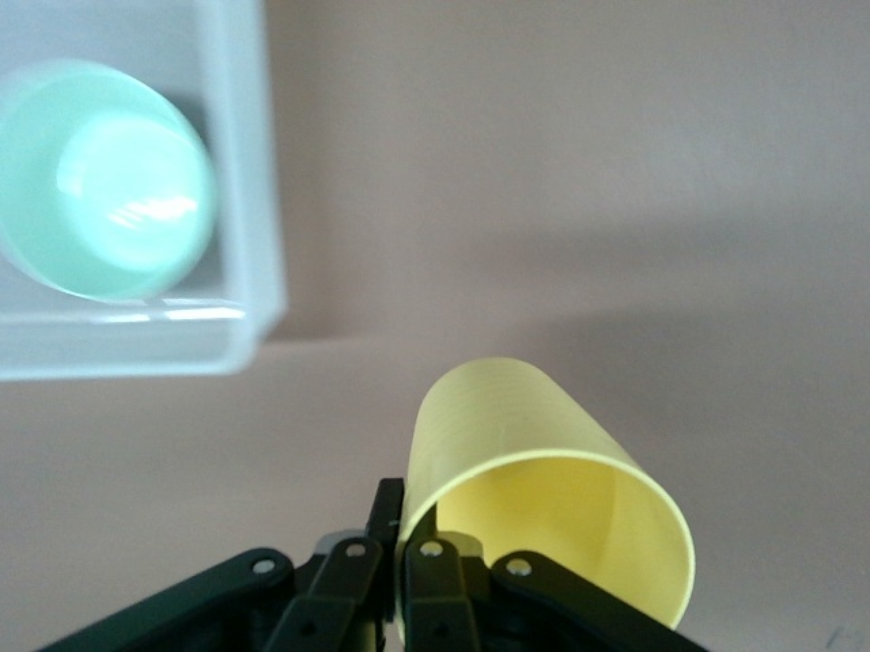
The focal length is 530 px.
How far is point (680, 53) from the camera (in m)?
0.311
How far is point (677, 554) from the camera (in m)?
0.133
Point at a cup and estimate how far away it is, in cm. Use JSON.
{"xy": [521, 474], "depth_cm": 22.1}
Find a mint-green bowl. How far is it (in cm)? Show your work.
Pixel: (106, 177)
Endpoints: (108, 68), (108, 300)
Size in pixels = 300 - 68 = 232 px
True size ~ 13.0 cm
Distance from the camera = focal length * true size / size in pixels = 530 * 13.0 / 232 = 29.7 cm
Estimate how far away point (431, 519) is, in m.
0.138
